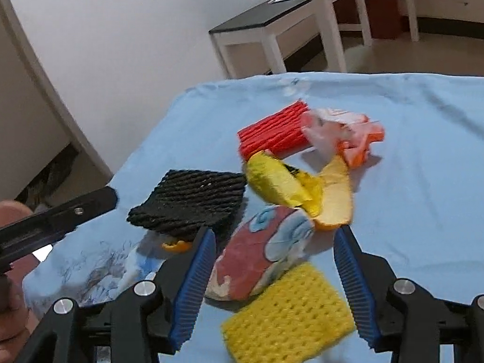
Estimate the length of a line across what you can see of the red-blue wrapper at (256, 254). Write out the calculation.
Actual size ~ 4.3 cm
Edges: (237, 228), (274, 278)
Size in the image = sqrt((274 - 237)**2 + (278 - 228)**2) = 62 px
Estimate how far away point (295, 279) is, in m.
0.180
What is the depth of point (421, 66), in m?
1.282
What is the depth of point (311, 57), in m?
1.691
